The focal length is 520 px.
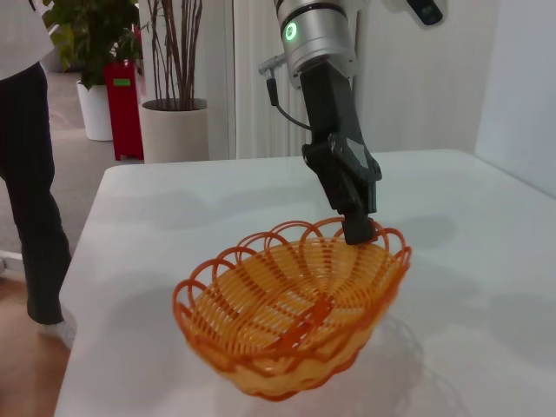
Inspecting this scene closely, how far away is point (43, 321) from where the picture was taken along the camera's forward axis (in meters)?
1.517

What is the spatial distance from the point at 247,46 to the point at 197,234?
109.1cm

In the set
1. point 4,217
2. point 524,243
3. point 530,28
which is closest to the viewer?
point 524,243

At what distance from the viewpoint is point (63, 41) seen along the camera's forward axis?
327.5 cm

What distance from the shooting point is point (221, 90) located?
2009 mm

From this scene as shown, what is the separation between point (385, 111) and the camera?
1.409 metres

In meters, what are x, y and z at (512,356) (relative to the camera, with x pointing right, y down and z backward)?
(0.167, 0.107, -0.388)

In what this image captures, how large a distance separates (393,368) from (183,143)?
77.46 inches

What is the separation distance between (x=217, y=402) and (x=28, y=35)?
1071mm

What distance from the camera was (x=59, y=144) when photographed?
321.3 cm

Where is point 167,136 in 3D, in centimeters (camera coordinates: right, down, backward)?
(-49.3, -30.9, -223.5)

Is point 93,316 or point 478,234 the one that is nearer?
point 93,316

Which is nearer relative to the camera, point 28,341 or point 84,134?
point 28,341

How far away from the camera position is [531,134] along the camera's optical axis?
748 millimetres

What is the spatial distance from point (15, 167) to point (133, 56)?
209.8 centimetres

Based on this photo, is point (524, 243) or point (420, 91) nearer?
point (524, 243)

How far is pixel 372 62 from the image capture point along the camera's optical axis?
4.951ft

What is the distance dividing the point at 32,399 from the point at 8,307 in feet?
1.600

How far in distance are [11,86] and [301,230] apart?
2.925 feet

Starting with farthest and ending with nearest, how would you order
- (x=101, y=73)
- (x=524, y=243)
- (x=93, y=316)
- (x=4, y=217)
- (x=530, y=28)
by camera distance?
(x=101, y=73)
(x=4, y=217)
(x=530, y=28)
(x=524, y=243)
(x=93, y=316)

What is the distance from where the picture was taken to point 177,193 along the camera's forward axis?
0.713m

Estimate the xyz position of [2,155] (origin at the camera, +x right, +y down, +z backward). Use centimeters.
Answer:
(-65.6, -12.8, -123.9)

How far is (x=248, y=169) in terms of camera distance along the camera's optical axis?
0.809m
